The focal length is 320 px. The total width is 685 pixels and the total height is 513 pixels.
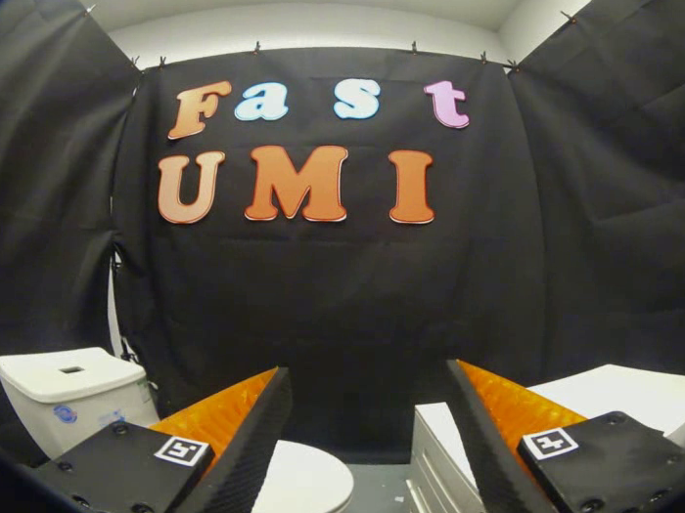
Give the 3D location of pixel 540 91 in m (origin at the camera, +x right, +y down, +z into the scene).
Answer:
(0.878, -0.849, 1.052)

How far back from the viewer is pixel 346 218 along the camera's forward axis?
118.1 cm

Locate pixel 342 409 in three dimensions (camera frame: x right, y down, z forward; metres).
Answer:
(-0.014, 0.711, 1.158)

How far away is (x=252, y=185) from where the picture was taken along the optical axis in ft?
3.964

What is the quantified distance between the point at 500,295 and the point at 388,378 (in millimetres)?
565

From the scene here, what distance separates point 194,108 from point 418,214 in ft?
3.921

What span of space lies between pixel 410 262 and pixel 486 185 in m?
0.480

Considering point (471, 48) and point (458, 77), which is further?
point (471, 48)

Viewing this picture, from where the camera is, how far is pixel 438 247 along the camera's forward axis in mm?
1158

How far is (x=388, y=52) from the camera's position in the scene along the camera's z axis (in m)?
1.266

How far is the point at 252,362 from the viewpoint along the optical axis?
3.939 feet

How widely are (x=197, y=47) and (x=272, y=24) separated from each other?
1.779 feet

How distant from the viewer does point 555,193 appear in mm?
1042

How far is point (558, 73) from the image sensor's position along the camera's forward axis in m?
0.917

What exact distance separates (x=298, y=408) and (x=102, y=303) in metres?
1.035

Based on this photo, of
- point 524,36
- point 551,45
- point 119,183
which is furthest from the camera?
point 524,36

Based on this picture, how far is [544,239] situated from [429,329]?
2.061ft

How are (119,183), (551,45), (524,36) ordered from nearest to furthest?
(551,45)
(119,183)
(524,36)

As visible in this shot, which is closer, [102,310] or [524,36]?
[102,310]

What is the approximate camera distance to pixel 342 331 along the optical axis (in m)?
1.162

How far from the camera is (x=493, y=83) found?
3.999 feet

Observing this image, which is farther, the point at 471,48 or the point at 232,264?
the point at 471,48

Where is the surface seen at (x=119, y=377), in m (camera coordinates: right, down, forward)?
(-0.507, 0.318, 0.544)
